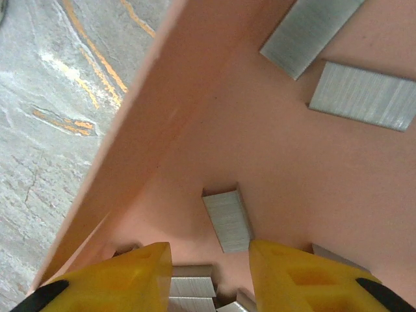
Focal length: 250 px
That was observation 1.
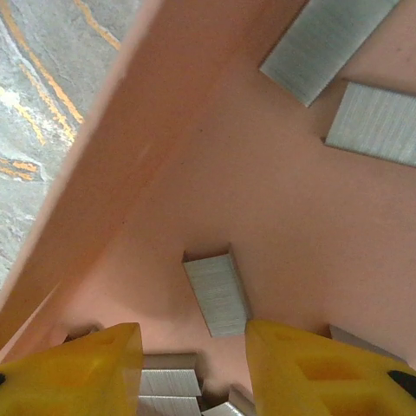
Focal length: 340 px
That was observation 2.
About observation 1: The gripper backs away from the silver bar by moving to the left.
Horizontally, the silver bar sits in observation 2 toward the right.
